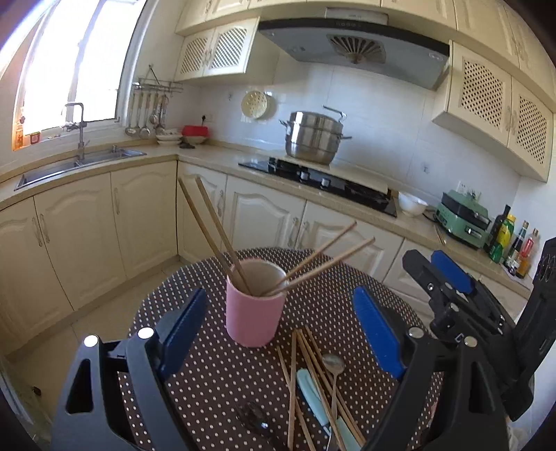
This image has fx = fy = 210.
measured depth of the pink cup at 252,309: 248 mm
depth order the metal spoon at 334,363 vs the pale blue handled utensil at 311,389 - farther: the metal spoon
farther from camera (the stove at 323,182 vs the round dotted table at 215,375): the stove
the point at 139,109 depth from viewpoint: 1148 mm
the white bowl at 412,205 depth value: 790 mm
